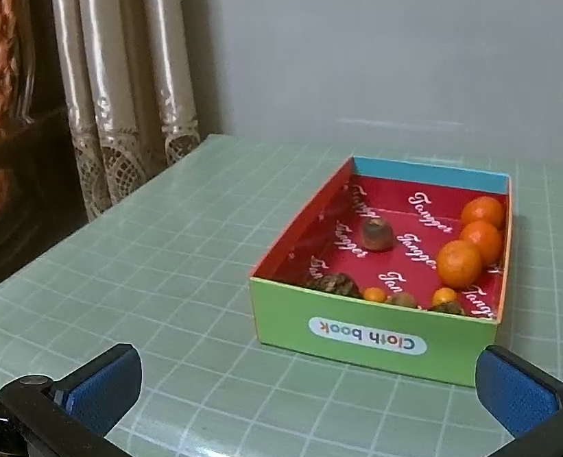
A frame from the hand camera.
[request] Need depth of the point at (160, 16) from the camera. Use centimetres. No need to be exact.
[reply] 73 cm
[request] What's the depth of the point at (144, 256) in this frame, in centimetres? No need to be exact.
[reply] 49 cm
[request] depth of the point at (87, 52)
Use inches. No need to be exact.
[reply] 28 in
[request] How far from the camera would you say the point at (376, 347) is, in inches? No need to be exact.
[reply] 13 in
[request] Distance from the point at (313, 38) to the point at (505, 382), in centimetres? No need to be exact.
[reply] 70 cm
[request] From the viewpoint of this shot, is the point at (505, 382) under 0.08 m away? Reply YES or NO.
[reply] NO
